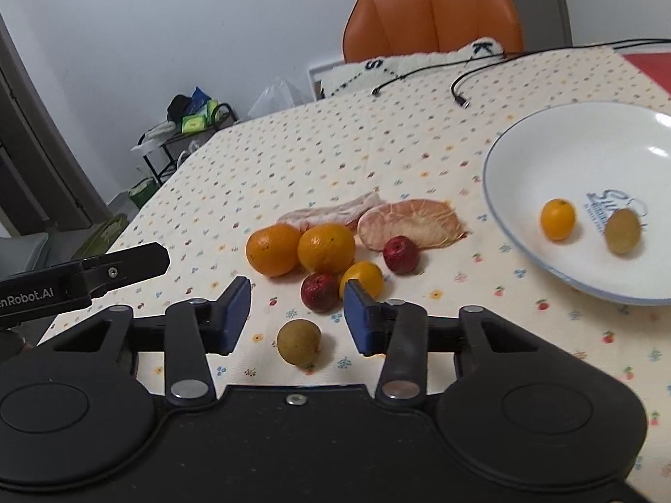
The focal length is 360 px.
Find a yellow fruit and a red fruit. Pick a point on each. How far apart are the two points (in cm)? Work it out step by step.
Yellow fruit: at (327, 247), depth ≈ 23.4 cm
Red fruit: at (400, 252), depth ≈ 21.8 cm
Offset across the image ≈ 4.4 cm
Depth offset = 23.4 - 21.8 = 1.6 cm
Total distance = √(offset across the image² + depth offset²) = √(4.4² + 1.6²) = 4.7 cm
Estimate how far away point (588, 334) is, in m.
0.131
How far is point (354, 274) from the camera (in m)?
0.214
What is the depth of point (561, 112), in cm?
23.2
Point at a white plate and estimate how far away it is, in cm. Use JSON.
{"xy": [604, 158], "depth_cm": 20.5}
